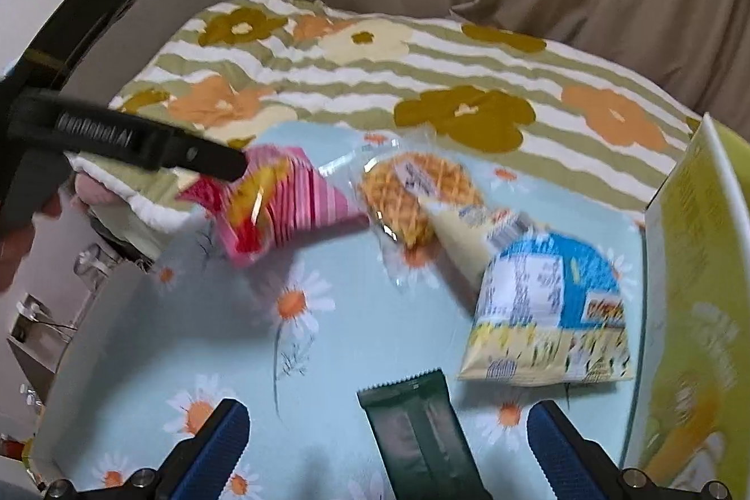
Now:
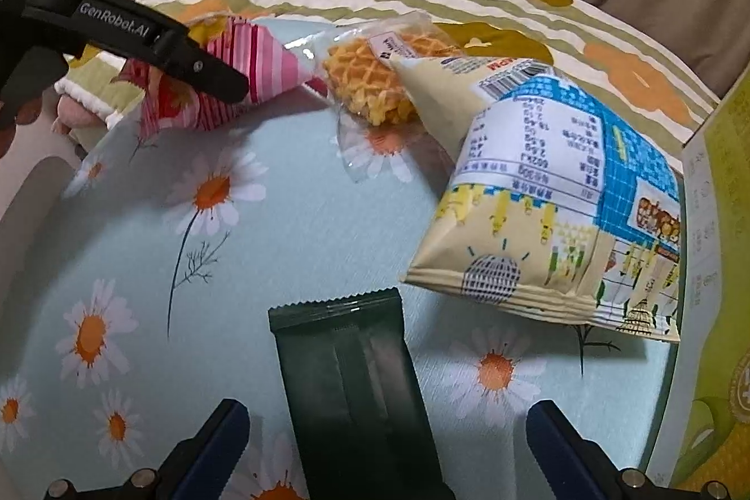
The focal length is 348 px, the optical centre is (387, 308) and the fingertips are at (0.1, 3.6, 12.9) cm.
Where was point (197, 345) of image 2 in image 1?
[304, 420]
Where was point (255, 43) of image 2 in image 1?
[312, 186]
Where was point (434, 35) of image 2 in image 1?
[442, 155]
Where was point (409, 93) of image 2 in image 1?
[437, 232]
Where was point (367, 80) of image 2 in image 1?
[399, 209]
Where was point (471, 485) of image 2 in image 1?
[502, 489]
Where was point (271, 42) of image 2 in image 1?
[324, 184]
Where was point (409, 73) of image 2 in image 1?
[436, 219]
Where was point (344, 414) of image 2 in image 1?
[417, 453]
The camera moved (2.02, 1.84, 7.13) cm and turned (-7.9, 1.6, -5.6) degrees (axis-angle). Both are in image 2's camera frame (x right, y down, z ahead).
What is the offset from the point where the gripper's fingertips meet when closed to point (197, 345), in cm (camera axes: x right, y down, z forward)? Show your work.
Same point in image 1: (304, 420)
Lens distortion: too large to triangulate
Estimated depth ~ 13.0 cm
Right of the camera ~ -8.0 cm
Down from the camera ~ 1.6 cm
Offset = (right, down, depth) - fingertips = (-8.0, 1.6, 13.0) - (0.1, 3.6, 12.9) = (-8.1, -2.0, 0.1) cm
Is that point where the fingertips would close? no
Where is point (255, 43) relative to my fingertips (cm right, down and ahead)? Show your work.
Same point in image 1: (312, 186)
Lens distortion: too large to triangulate
Estimated depth ~ 13.0 cm
Right of the camera ~ -6.8 cm
Down from the camera ~ -13.6 cm
Offset = (right, down, depth) - fingertips = (-6.8, -13.6, 13.0) - (0.1, 3.6, 12.9) = (-6.9, -17.2, 0.1) cm
Is that point where the fingertips would close? no
